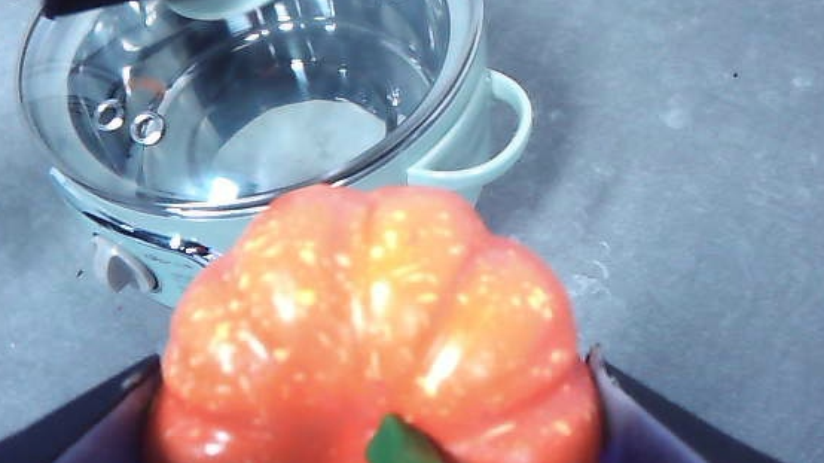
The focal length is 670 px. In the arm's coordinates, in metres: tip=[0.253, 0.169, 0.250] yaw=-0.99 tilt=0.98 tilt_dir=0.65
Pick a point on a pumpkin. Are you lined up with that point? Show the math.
Pumpkin: pixel (371, 387)
Spot straight below the gripper: (372, 373)
Error right in the picture: about 0.003 m
Error up in the picture: about -0.019 m
Picture right, in the arm's axes = (cos(yaw), sin(yaw)) = (cos(-0.99), sin(-0.99)) = (0.549, -0.836)
Picture up, in the arm's axes = (-sin(yaw), cos(yaw)) = (0.836, 0.549)
Move = error right * picture right + error up * picture up = 0.003 * (0.549, -0.836) + (-0.019) * (0.836, 0.549) = (-0.014, -0.013) m
Goal = tip + move = (0.253, 0.169) + (-0.014, -0.013) = (0.239, 0.156) m
Distance to move = sqrt((-0.014)^2 + (-0.013)^2) = 0.019 m
Lined up (within 0.02 m)? 0.019 < 0.02, so yes
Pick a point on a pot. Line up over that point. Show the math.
Pot: pixel (220, 219)
Spot straight below the gripper: (372, 373)
Error right in the picture: about -0.077 m
Error up in the picture: about 0.120 m
Picture right, in the arm's axes = (cos(yaw), sin(yaw)) = (cos(-0.99), sin(-0.99)) = (0.549, -0.836)
Picture up, in the arm's axes = (-sin(yaw), cos(yaw)) = (0.836, 0.549)
Move = error right * picture right + error up * picture up = -0.077 * (0.549, -0.836) + 0.120 * (0.836, 0.549) = (0.058, 0.130) m
Goal = tip + move = (0.253, 0.169) + (0.058, 0.130) = (0.311, 0.299) m
Distance to move = sqrt(0.058^2 + 0.130^2) = 0.142 m
Lined up before moving (within 0.02 m)? 0.142 >= 0.02, so no
